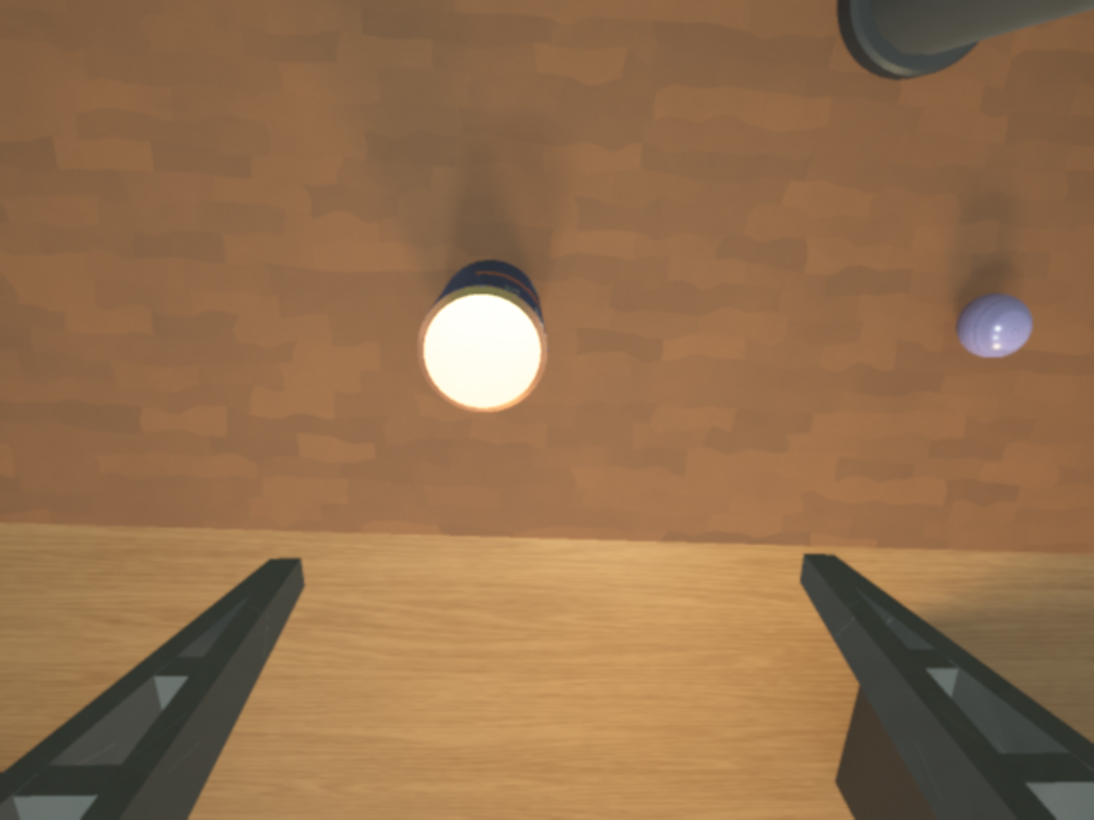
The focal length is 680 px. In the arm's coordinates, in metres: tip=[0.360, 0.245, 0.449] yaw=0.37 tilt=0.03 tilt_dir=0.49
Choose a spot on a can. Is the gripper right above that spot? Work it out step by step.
Can: pixel (484, 339)
Spot straight below the gripper: (524, 257)
Gap right in the image ≈ -0.021 m
Gap up in the image ≈ -0.027 m
Image right, in the arm's axes = (cos(yaw), sin(yaw)) = (cos(0.37), sin(0.37)) = (0.932, 0.362)
Image up, in the arm's axes = (-sin(yaw), cos(yaw)) = (-0.362, 0.932)
Move = gap right * image right + gap up * image up = -0.021 * (0.932, 0.362) + (-0.027) * (-0.362, 0.932) = (-0.010, -0.033) m
Goal = tip + move = (0.360, 0.245) + (-0.010, -0.033) = (0.350, 0.212) m
Length of the move = sqrt((-0.010)^2 + (-0.033)^2) = 0.034 m
Lined up (within 0.02 m)? 0.034 >= 0.02, so no
